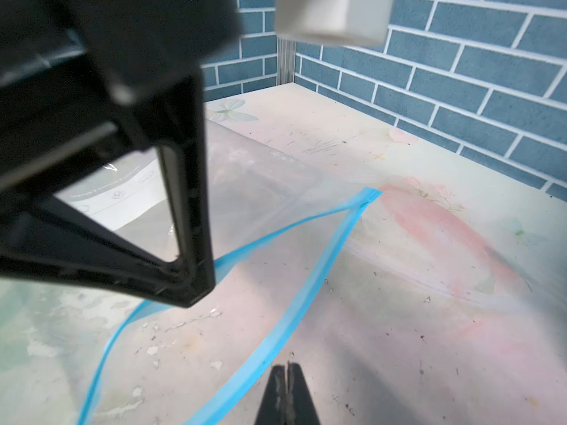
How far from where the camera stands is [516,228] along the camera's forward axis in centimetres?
30.5

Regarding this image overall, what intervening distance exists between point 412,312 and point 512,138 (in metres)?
0.344

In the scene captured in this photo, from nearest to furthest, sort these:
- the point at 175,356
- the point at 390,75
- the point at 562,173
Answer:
the point at 175,356 < the point at 562,173 < the point at 390,75

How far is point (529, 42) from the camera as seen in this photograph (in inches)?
13.76

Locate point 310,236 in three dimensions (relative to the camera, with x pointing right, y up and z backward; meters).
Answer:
(0.029, -0.025, -0.276)

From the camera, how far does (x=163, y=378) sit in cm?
17.2

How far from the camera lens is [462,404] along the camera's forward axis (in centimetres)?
16.8

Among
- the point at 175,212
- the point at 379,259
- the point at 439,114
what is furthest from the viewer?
the point at 439,114

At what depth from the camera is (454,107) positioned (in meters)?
0.437

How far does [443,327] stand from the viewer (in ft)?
0.684

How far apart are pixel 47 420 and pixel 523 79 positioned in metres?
0.592

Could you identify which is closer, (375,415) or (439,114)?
(375,415)

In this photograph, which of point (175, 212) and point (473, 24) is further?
point (473, 24)

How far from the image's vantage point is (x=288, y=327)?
20.2 cm

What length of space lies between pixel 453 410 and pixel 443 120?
1.403ft

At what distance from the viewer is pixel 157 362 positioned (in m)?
0.179

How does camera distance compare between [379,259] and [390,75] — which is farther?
[390,75]

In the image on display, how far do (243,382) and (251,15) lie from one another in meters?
0.641

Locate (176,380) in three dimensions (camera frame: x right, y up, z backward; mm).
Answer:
(-74, -108, -171)

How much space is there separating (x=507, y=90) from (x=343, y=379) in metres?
0.437

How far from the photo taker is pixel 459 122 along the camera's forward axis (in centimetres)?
43.8

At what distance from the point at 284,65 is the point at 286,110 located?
0.210 meters

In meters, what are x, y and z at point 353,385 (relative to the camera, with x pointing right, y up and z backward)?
(0.048, -0.112, -0.174)
